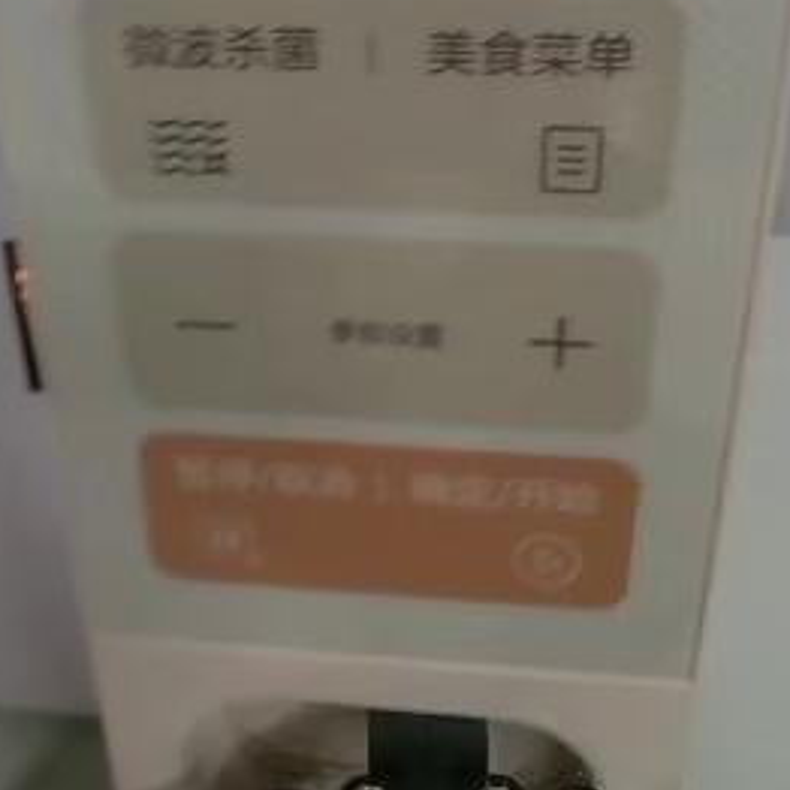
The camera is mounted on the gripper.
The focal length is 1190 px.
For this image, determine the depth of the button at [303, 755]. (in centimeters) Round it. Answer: 17
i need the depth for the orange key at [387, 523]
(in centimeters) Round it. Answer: 14
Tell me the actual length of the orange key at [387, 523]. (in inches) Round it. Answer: 2
